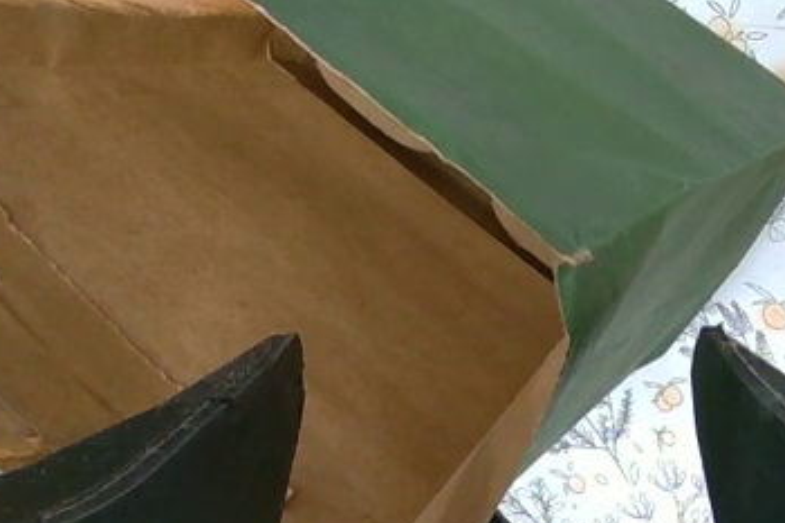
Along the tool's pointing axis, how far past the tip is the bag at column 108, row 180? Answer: 3.9 in from the fingertips.
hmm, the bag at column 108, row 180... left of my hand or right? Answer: Pretty sure it's left.
